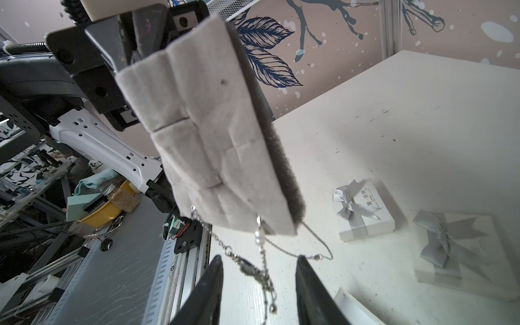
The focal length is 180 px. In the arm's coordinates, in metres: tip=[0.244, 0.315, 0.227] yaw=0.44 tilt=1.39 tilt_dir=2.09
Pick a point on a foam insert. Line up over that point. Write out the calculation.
Foam insert: pixel (210, 126)
Spot straight below the gripper: (259, 264)
Gap right in the image ≈ 0.012 m (as if seen from straight overhead; perspective puts the point's pixel left of the landing spot)
Gap up in the image ≈ 0.010 m
Image right, in the arm's axes = (cos(yaw), sin(yaw)) = (cos(0.44), sin(0.44)) = (0.905, 0.426)
Image up, in the arm's axes = (-sin(yaw), cos(yaw)) = (-0.426, 0.905)
Move = gap right × image right + gap up × image up = 0.012 × (0.905, 0.426) + 0.010 × (-0.426, 0.905) = (0.007, 0.014) m
Target = tip + move = (0.244, 0.315) + (0.007, 0.014) = (0.251, 0.329) m
Length of the move = √(0.007² + 0.014²) = 0.016 m
Lined up before moving (within 0.02 m)? 0.016 < 0.02, so yes
